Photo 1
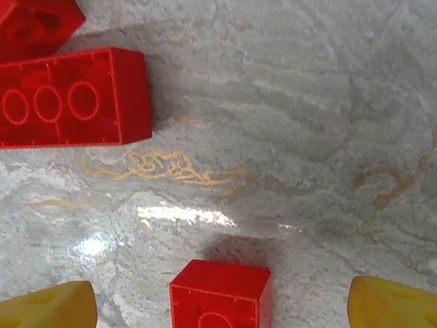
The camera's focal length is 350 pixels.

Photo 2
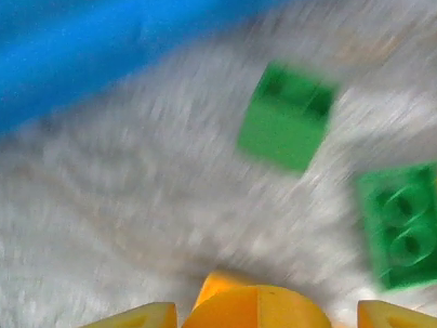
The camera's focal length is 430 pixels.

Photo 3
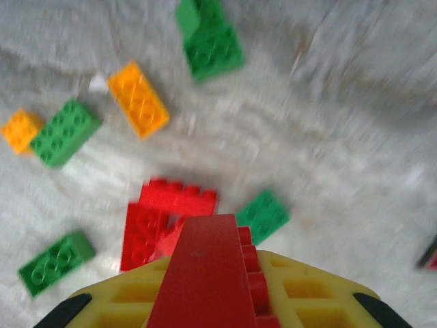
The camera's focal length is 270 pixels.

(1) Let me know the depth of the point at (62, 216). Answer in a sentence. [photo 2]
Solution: That's 7.7in.
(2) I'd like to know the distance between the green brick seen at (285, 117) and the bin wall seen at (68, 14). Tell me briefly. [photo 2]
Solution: Roughly 3.2in.
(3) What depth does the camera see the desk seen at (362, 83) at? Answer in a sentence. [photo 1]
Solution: The depth is 4.2in.
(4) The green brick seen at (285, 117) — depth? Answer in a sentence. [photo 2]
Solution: That's 6.2in.
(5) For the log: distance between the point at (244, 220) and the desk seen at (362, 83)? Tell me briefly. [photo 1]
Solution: Around 2.4in.
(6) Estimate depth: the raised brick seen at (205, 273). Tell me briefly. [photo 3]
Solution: 2.5in.
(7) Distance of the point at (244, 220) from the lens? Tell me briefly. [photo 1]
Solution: Around 5.1in.
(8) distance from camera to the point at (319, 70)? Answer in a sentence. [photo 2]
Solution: It's roughly 7.4in from the lens.
